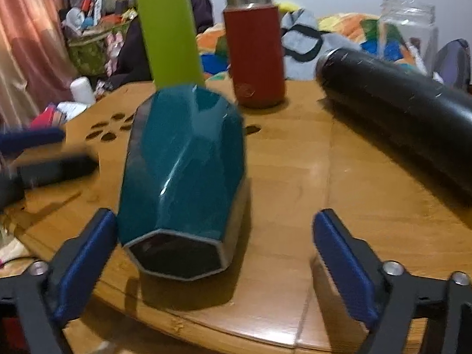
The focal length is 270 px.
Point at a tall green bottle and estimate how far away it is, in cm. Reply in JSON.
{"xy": [164, 8], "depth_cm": 27.4}
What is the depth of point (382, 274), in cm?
6.3
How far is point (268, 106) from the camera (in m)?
0.285
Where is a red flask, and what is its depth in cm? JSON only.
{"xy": [252, 15], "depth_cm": 23.8}
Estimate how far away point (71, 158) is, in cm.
12.5
